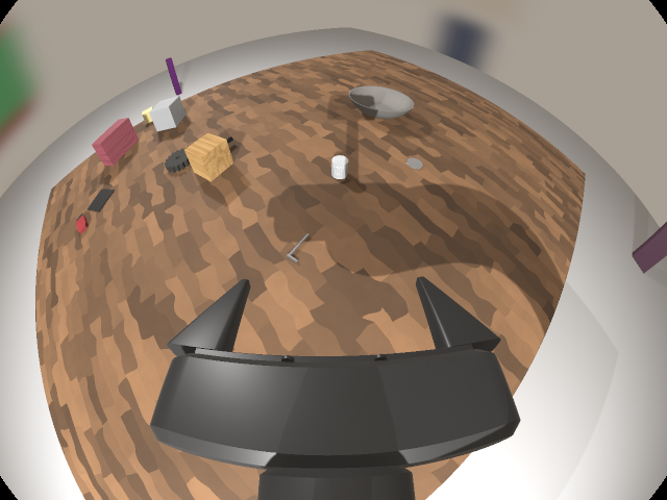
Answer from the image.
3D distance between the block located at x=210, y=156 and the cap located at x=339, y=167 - 17 centimetres
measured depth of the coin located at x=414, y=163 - 34 centimetres
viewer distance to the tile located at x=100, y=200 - 30 centimetres
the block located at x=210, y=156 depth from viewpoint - 29 centimetres
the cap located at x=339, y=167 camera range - 30 centimetres
